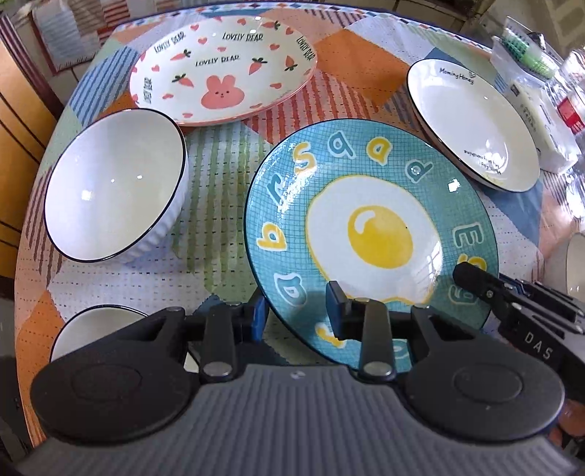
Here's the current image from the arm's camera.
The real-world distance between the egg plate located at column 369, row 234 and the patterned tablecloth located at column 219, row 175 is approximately thirteen centimetres.
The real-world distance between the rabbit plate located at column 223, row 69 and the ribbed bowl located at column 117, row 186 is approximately seventeen centimetres.
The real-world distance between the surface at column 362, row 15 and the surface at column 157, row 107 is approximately thirty-seven centimetres.
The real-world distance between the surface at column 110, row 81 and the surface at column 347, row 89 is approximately thirty centimetres.
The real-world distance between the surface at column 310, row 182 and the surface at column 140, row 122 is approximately fourteen centimetres.
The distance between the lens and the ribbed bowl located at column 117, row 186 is eighteen centimetres.
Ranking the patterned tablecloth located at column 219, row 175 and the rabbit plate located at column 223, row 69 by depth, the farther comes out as the rabbit plate.
